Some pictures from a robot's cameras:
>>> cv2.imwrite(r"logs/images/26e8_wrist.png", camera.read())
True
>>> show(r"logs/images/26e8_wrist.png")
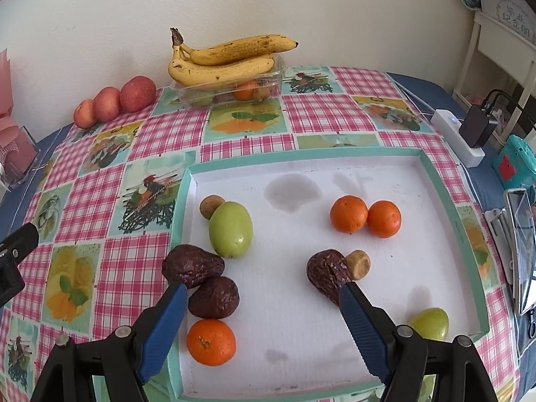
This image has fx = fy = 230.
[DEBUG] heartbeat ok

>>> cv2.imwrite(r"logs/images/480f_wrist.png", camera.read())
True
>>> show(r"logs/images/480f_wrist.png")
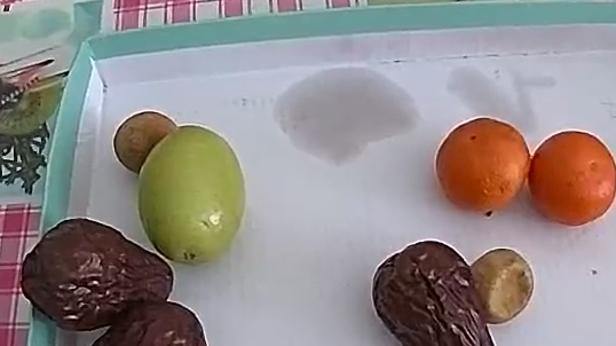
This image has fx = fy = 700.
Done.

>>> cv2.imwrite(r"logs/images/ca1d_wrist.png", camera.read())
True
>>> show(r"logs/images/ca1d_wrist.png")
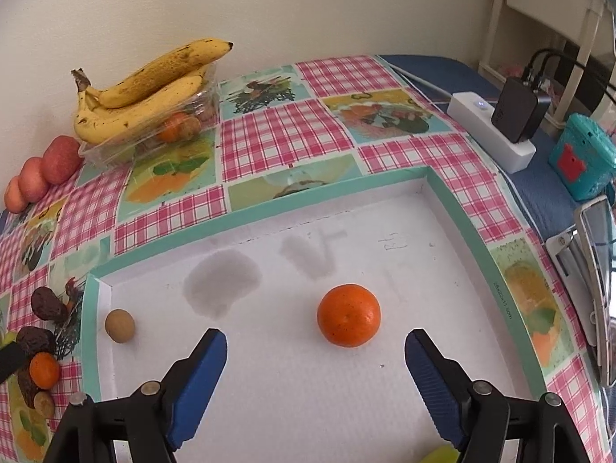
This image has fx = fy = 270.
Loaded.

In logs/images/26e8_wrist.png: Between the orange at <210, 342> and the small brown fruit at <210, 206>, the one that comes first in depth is the orange.
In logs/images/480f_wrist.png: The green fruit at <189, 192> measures 3.8cm across.
